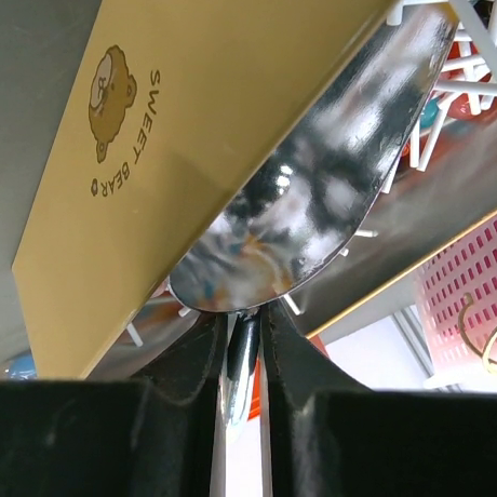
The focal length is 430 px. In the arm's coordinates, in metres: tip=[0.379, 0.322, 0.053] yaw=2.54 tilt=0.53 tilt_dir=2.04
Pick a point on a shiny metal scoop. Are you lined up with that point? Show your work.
Shiny metal scoop: pixel (301, 207)
Spot straight below the gripper: (204, 218)
Offset right in the picture ≈ 0.019 m
Offset up in the picture ≈ 0.042 m
Picture right, in the arm's axes = (cos(yaw), sin(yaw)) = (cos(2.54), sin(2.54)) = (-0.824, 0.566)
Picture up, in the arm's axes = (-sin(yaw), cos(yaw)) = (-0.566, -0.824)
Move = offset right × picture right + offset up × picture up = 0.019 × (-0.824, 0.566) + 0.042 × (-0.566, -0.824) = (-0.039, -0.024) m
Target = tip + move = (0.379, 0.322) + (-0.039, -0.024) = (0.340, 0.298) m
Distance to move = √((-0.039)² + (-0.024)²) = 0.046 m
Lined up (within 0.02 m)? 0.046 ≥ 0.02, so no
